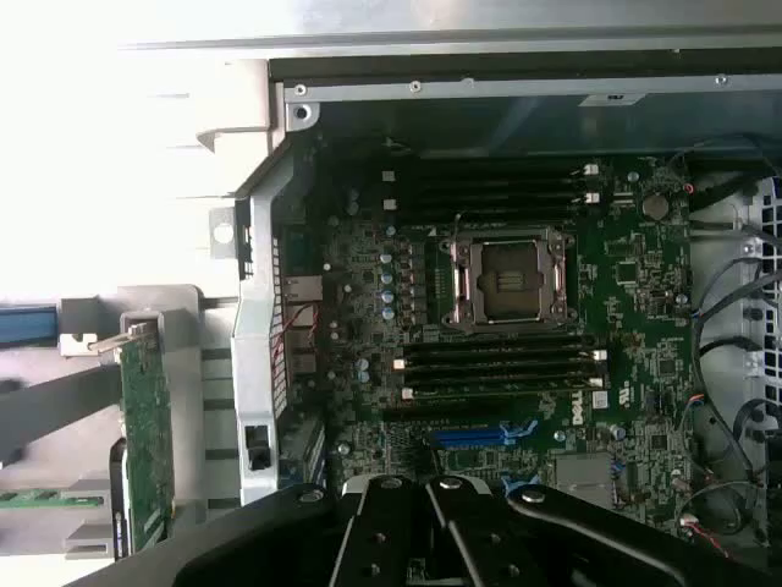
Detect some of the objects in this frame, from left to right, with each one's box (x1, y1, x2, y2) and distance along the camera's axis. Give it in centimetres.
- green RAM module: [0, 489, 104, 509], 34.9 cm
- green computer motherboard: [277, 158, 692, 532], 36.0 cm
- blue plastic part: [433, 419, 538, 449], 35.9 cm
- black cable: [689, 170, 772, 213], 37.6 cm
- black cable: [689, 219, 734, 231], 37.8 cm
- black cable: [699, 336, 762, 358], 38.0 cm
- black cable: [699, 487, 758, 536], 35.7 cm
- black cable: [732, 399, 782, 440], 35.3 cm

